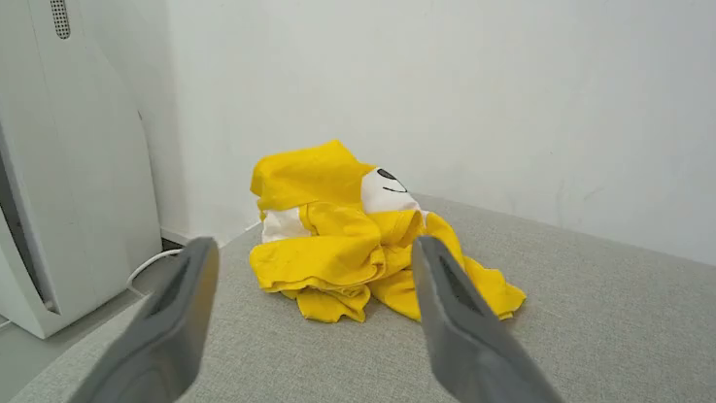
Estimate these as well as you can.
**Question:** Compute the depth of the garment seen at x=355, y=243 in camera coordinates. Measure in centimeters. No need to be exact.
**Answer:** approx. 36 centimeters

**Question:** I need the actual distance from the surface at x=344, y=30 to the surface at x=128, y=250, not the on-screen one. Measure in centimeters. No need to be exact.
**Answer:** approx. 67 centimeters

**Question:** what depth is the surface at x=128, y=250 at
Measure in centimeters. No need to be exact.
**Answer:** approx. 103 centimeters

**Question:** please estimate depth for the surface at x=563, y=348
Measure in centimeters. No need to be exact.
**Answer:** approx. 33 centimeters

**Question:** From the viewpoint of this shot, is the surface at x=339, y=90 under 100 centimeters away?
**Answer:** yep

